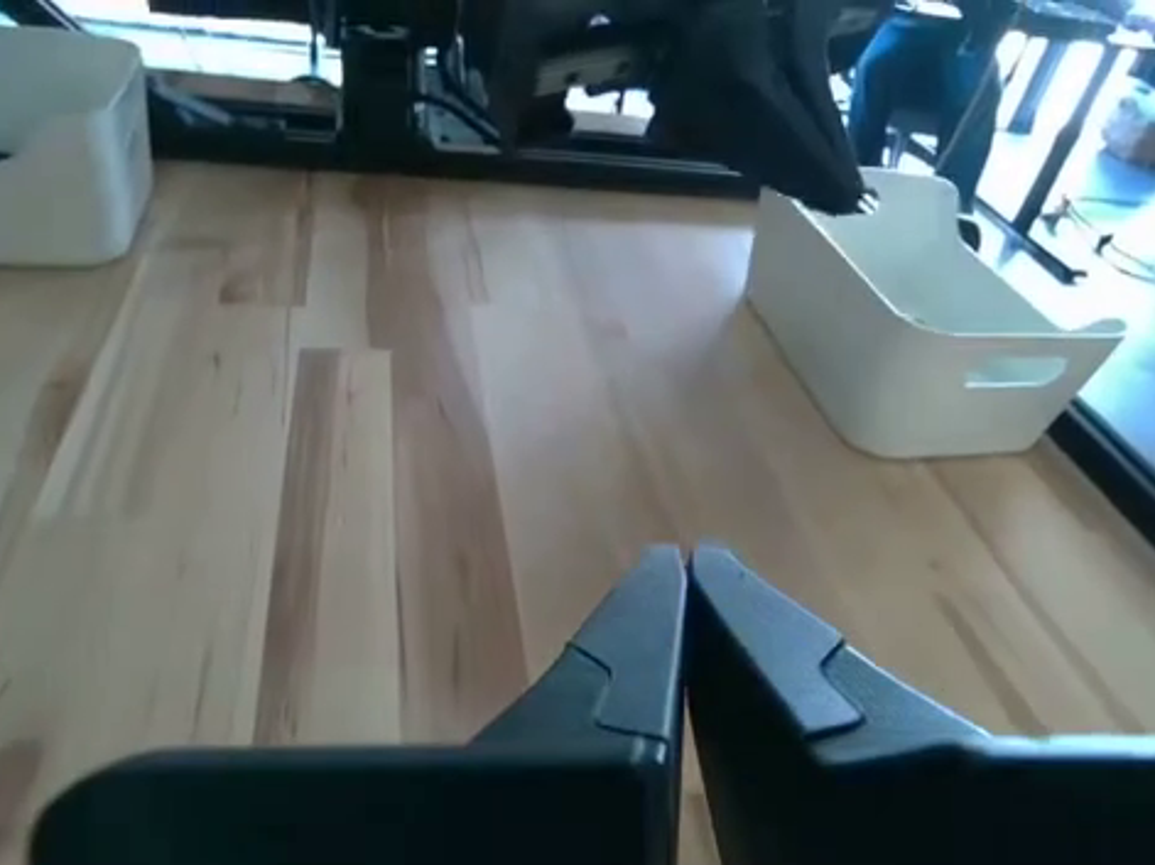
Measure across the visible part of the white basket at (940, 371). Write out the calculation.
Physical span ≈ 20.7 cm
Edges: (760, 202), (1043, 428)
Span in pixels = √((1043 − 760)² + (428 − 202)²) = 362 px
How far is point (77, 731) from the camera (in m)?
0.235
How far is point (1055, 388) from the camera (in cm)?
39.9
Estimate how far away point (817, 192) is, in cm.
27.9
